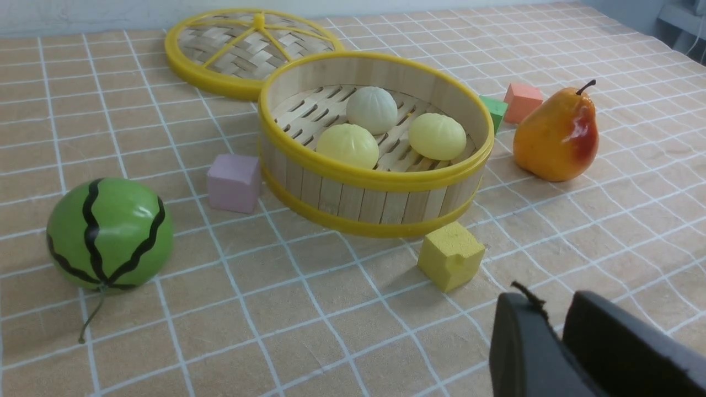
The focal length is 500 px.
**Question:** Does hugging the left side of the frame give more or less clearance from the orange-red glossy pear than hugging the right side?
**Answer:** more

**Question:** Which way does the orange-red glossy pear travel if it's shoved inward, toward the photo's middle, left or right?
**Answer:** left

**Question:** Which is less likely to get stuck when fed through a small hole, the basket at column 395, row 200 or the orange-red glossy pear?
**Answer:** the orange-red glossy pear

**Question:** Which would take less wrapping paper to cover completely, the orange-red glossy pear or the basket at column 395, row 200?
**Answer:** the orange-red glossy pear

